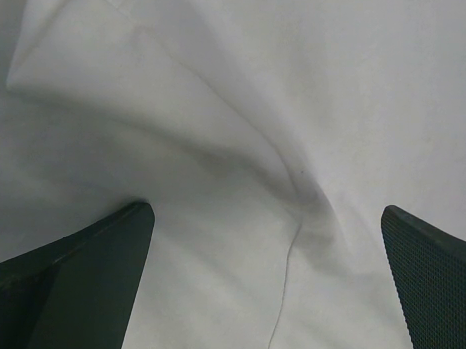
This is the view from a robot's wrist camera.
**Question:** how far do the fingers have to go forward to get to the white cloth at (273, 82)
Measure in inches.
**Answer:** 1.7

